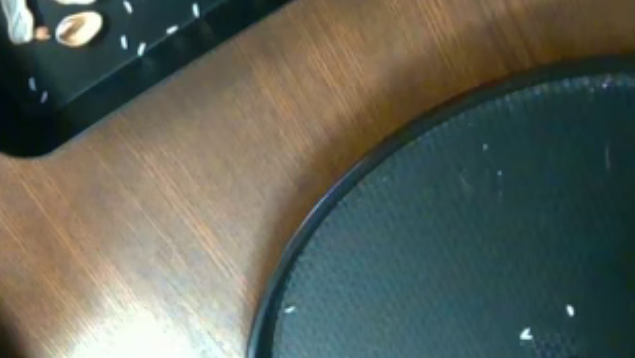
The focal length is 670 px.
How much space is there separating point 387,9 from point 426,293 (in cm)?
16.0

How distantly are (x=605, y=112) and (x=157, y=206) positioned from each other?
0.769ft

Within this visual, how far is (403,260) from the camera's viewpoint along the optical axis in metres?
0.375

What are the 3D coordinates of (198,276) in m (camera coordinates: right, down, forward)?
(-0.067, 0.054, 0.368)

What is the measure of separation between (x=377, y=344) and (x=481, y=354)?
6.4cm

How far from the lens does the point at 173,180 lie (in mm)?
343

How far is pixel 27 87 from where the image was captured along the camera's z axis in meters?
0.310

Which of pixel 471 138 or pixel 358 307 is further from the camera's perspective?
pixel 358 307

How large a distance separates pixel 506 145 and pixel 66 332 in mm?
262

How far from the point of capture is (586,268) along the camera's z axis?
39.3 centimetres

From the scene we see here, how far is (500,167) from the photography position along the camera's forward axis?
360 millimetres

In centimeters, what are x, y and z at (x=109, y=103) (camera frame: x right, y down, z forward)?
(-9.6, -3.5, 29.8)

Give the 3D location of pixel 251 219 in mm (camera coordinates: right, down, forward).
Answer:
(-36, 21, 358)

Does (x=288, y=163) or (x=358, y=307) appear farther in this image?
(x=358, y=307)

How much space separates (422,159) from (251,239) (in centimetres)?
10.0

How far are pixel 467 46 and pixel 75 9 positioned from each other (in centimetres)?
19.0

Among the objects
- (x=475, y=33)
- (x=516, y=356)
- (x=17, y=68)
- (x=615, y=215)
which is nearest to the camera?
(x=17, y=68)

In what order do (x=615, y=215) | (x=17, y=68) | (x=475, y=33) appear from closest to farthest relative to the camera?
(x=17, y=68)
(x=475, y=33)
(x=615, y=215)

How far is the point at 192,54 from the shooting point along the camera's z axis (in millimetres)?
293

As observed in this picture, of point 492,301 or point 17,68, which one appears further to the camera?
point 492,301

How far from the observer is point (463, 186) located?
14.23 inches

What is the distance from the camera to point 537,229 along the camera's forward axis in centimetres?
37.8

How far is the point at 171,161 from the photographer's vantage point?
0.339m
